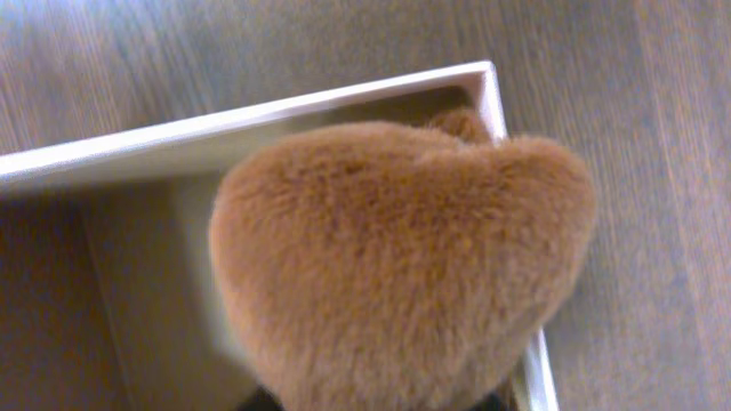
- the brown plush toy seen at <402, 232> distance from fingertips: 38 mm
